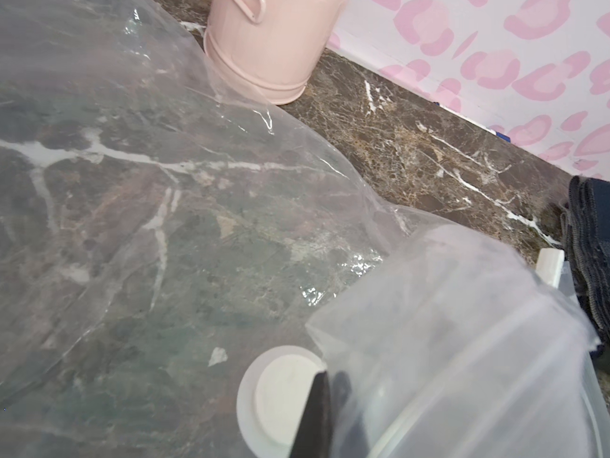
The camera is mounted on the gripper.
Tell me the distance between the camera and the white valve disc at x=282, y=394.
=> 7.5 inches
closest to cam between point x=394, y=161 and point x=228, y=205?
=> Point x=228, y=205
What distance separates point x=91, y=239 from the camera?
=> 7.2 inches
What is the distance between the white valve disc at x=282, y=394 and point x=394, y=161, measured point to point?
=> 8.5 inches
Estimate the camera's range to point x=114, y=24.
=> 9.2 inches
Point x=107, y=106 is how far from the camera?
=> 8.3 inches
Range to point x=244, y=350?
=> 7.5 inches
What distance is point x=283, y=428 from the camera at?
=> 7.2 inches
